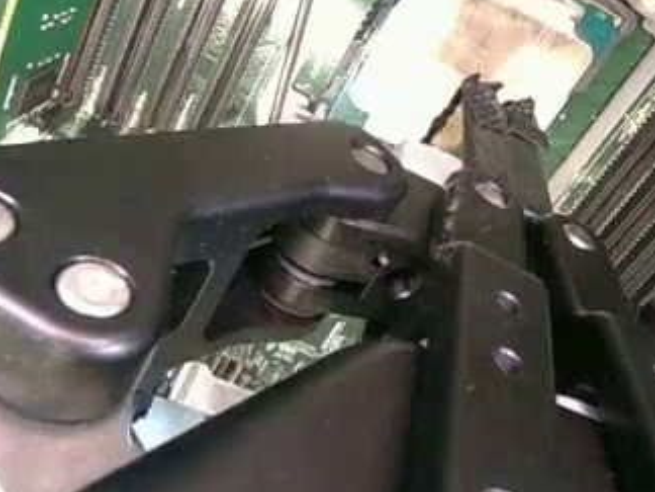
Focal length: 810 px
Give me the depth of pixel [300, 444]. around 72 mm
Guess how far pixel [330, 209] is from the lens. around 106 mm
How much distance separates the camera from pixel [556, 355]? around 108 mm
Please tell me the depth of pixel [130, 47] as seen from the camera. around 182 mm
Check if pixel [253, 450] is closer to camera than pixel [633, 47]. yes
I want to know how far pixel [11, 130] is from the camera. around 176 mm
